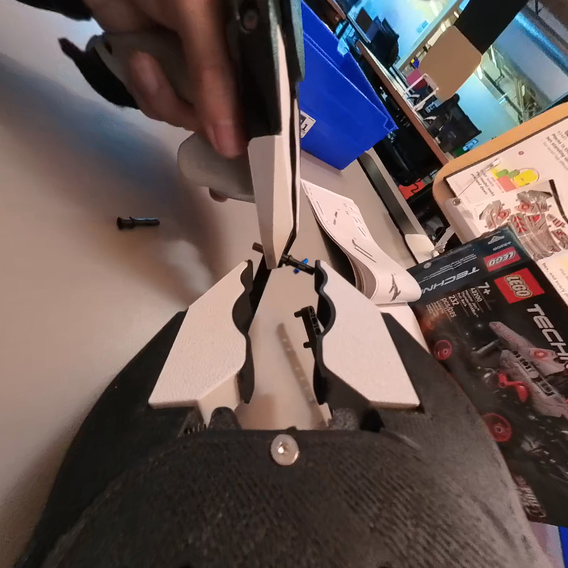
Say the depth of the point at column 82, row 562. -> The camera is 37 millimeters from the point at column 82, row 562.
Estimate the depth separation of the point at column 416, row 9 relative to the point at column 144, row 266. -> About 4417 millimeters.
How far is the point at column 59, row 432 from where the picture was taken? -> About 97 millimeters from the camera.
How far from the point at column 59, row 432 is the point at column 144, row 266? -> About 88 millimeters, straight-line.
